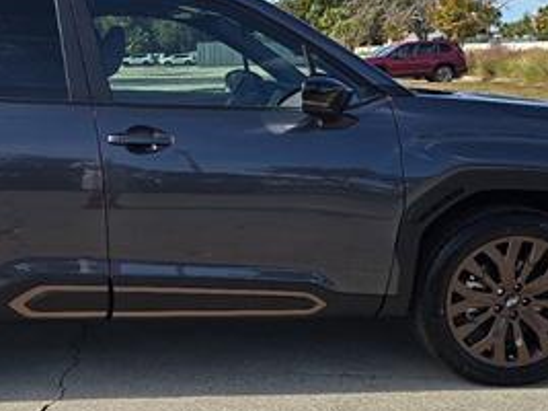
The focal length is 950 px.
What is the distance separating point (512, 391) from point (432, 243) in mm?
774

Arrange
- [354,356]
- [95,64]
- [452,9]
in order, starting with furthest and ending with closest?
1. [452,9]
2. [354,356]
3. [95,64]

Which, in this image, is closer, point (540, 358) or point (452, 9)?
point (540, 358)

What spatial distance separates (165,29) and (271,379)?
1.72 m

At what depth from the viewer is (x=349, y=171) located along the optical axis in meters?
4.22

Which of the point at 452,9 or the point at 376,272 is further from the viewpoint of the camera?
the point at 452,9

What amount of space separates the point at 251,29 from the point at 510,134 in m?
1.24

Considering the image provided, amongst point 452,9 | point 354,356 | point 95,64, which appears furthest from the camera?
point 452,9

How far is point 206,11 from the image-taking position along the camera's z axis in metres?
4.33

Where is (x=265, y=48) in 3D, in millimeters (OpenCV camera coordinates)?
(-43, -713, 4336)

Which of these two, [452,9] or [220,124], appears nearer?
[220,124]

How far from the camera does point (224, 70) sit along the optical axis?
14.1 ft

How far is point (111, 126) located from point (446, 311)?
1730 millimetres

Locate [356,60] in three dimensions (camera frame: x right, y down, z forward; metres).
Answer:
(0.36, -0.66, 4.43)

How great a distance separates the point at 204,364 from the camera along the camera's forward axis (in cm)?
470

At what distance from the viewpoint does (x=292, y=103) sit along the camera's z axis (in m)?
4.28

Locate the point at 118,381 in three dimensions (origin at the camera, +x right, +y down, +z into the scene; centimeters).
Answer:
(-74, 83, 444)

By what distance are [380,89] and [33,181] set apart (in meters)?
1.61

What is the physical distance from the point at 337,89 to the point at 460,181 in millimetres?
690

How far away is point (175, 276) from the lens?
164 inches

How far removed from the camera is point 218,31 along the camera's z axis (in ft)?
14.3

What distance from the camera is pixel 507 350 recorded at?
15.0 feet

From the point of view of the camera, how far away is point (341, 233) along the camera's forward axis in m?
4.26
